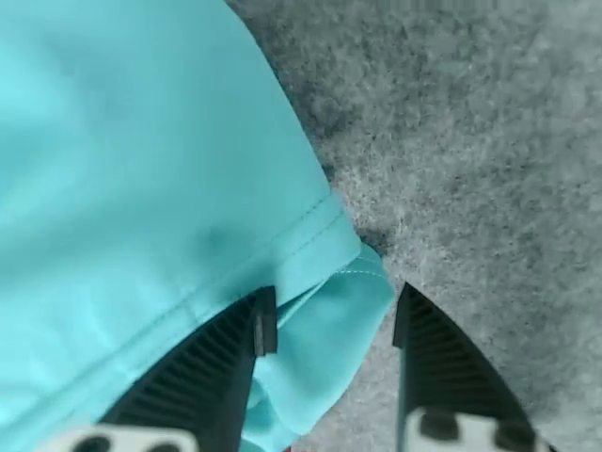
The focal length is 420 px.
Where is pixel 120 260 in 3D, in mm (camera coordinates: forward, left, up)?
(137, 57, -11)

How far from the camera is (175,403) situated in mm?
86

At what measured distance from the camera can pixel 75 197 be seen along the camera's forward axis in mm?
128

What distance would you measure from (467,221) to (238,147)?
107mm

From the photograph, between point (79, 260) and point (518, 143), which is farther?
point (518, 143)

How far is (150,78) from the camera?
0.12 metres

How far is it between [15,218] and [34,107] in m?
0.04

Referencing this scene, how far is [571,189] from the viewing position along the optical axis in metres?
0.18

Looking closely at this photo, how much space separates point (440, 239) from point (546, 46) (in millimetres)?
81

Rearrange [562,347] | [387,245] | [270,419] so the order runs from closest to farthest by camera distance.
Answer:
[270,419]
[387,245]
[562,347]

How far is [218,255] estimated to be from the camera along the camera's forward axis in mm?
140

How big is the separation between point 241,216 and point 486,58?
0.337 feet

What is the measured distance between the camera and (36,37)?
0.363 feet

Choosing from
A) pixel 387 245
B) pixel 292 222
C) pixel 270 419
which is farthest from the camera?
pixel 387 245

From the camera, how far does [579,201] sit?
0.18 meters

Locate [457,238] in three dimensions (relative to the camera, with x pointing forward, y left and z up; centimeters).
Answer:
(18.4, -6.8, -0.5)

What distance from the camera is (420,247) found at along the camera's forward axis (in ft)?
0.61

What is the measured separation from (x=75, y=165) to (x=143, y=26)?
44 mm

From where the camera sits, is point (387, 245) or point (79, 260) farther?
point (387, 245)

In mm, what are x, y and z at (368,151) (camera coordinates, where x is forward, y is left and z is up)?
(163, -26, 29)

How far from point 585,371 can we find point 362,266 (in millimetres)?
144

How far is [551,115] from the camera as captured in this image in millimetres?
162

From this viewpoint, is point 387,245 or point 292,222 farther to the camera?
point 387,245
